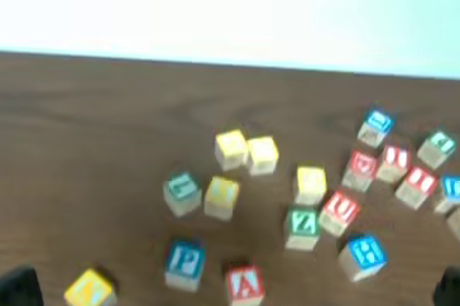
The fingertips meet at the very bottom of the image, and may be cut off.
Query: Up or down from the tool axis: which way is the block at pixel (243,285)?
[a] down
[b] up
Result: [a] down
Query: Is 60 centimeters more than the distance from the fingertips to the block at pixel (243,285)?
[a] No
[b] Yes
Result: [b] Yes
